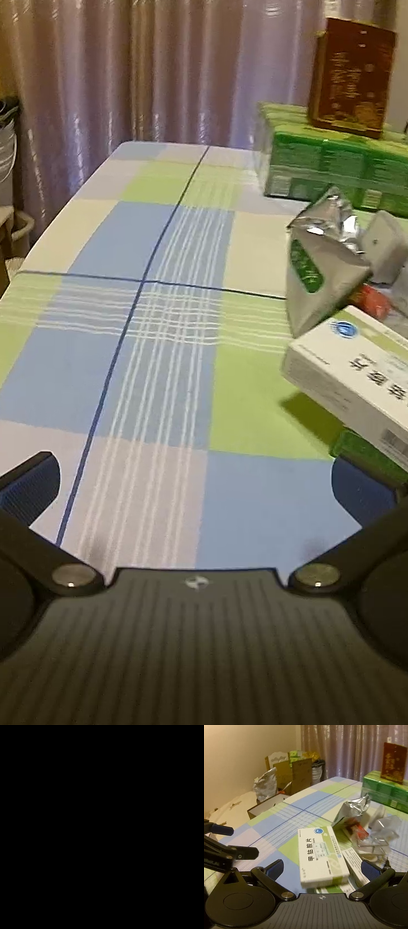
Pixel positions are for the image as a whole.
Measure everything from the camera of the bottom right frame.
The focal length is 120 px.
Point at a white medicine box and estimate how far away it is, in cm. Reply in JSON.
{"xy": [321, 854], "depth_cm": 18.8}
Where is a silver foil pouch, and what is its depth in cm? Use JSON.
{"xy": [354, 808], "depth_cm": 31.3}
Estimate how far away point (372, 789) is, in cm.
43.2
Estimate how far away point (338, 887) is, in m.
0.168
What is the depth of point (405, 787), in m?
0.374
